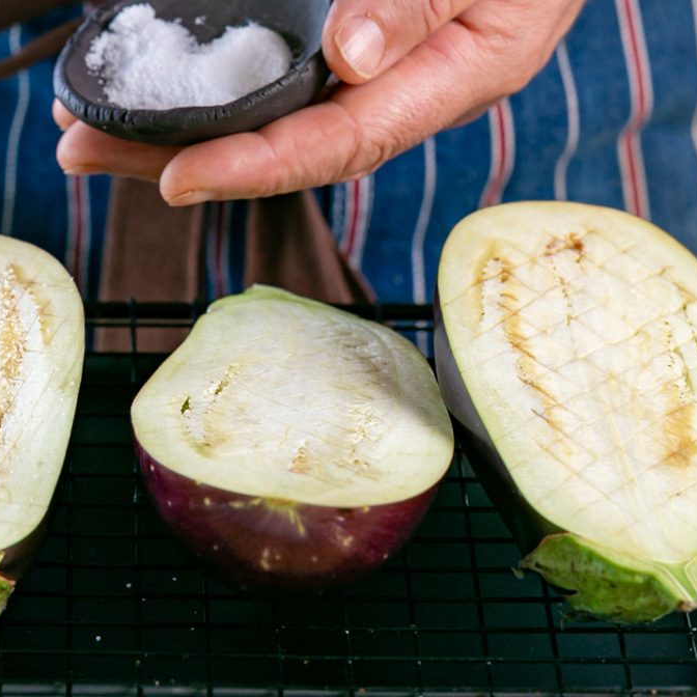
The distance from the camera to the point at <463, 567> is 62.0 cm.
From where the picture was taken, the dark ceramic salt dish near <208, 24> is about 72.3 cm away.
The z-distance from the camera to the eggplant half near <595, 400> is 62.2 cm.
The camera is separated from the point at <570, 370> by 63.0 cm.
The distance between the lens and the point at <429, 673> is 60.2 cm.
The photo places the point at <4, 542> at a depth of 58.7 cm.
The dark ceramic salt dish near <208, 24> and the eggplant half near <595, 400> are 18.4 cm apart.
